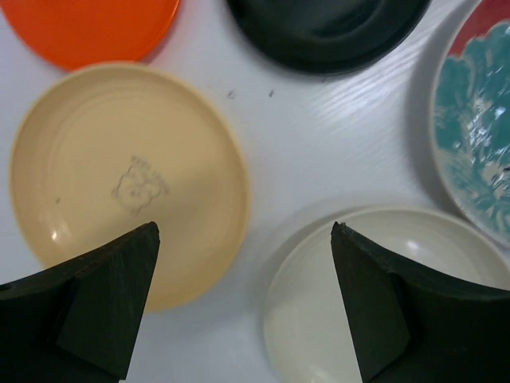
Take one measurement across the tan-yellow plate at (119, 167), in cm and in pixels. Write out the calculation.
True size: about 19.5 cm
Edges: (18, 132), (244, 232)
Size in pixels = sqrt((244 - 18)^2 + (232 - 132)^2) = 247 px
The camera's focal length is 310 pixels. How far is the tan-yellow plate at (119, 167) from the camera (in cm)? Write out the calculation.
Distance from the camera = focal length * true size / size in pixels = 310 * 19.5 / 247 = 24.5 cm
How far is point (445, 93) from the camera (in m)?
0.214
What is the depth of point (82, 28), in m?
0.248
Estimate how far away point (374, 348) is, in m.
0.097
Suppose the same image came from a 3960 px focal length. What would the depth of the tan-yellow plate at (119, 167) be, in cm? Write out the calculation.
Distance from the camera = focal length * true size / size in pixels = 3960 * 19.5 / 247 = 312.6 cm
